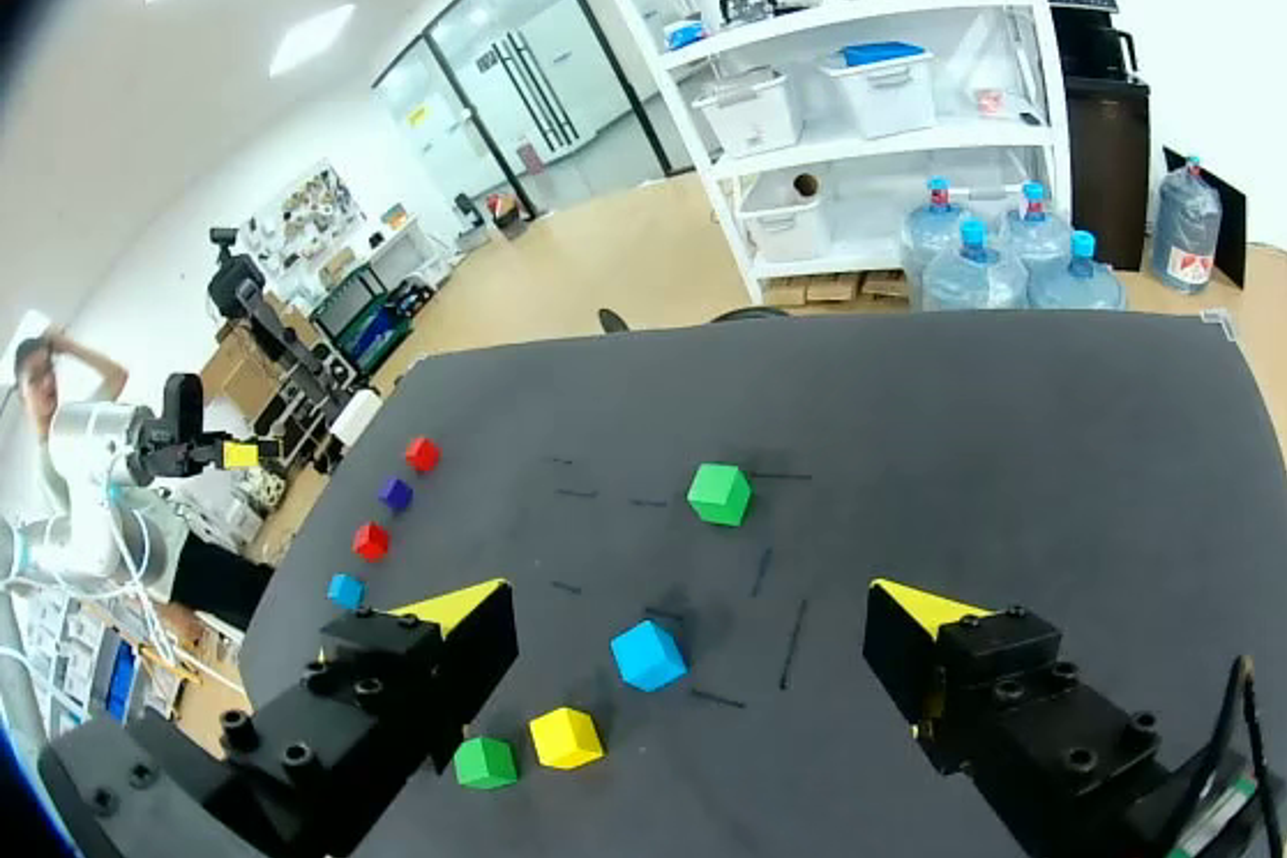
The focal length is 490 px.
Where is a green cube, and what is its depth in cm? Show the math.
Pixel: (720, 490)
Opposite edges: (691, 484), (748, 503)
Span in pixels = √((748 − 691)² + (503 − 484)²) = 60 px
True span ≈ 4.0 cm
Depth = focal length × true span ÷ span in pixels = 490 × 4.0 ÷ 60 = 32.7 cm
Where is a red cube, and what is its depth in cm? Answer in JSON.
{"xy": [372, 538], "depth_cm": 45.2}
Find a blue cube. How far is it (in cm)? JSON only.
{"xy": [649, 658], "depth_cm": 25.4}
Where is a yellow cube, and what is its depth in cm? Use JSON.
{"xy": [566, 739], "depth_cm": 23.1}
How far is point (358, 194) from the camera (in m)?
3.562
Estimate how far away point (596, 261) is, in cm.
277.6
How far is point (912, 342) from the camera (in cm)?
38.3
